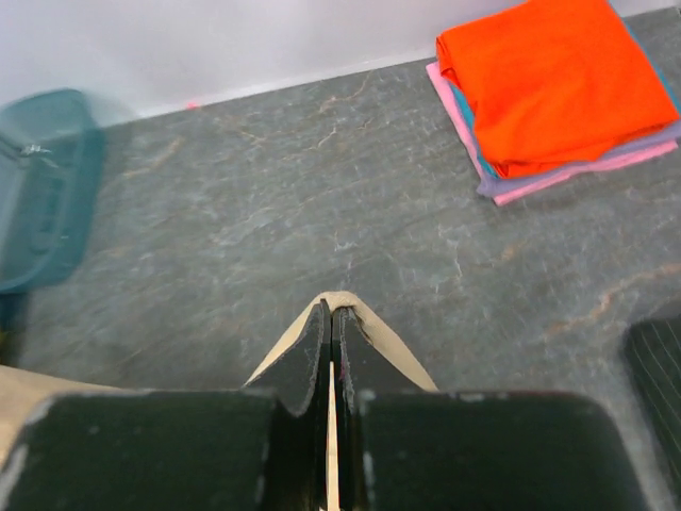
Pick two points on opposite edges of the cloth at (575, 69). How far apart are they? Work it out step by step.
Actual size ≈ 19.5 cm
Edges: (475, 116), (636, 42)
Size in pixels = √((636 − 475)² + (116 − 42)²) = 177 px
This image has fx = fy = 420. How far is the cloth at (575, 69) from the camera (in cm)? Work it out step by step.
Distance from the camera = focal length × actual size / size in pixels = 420 × 19.5 / 177 = 46.3 cm
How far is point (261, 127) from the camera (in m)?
0.673
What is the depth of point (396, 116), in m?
0.613
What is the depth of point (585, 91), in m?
0.472
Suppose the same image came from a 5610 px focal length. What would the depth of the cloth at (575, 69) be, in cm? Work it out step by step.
Distance from the camera = focal length × actual size / size in pixels = 5610 × 19.5 / 177 = 618.1 cm
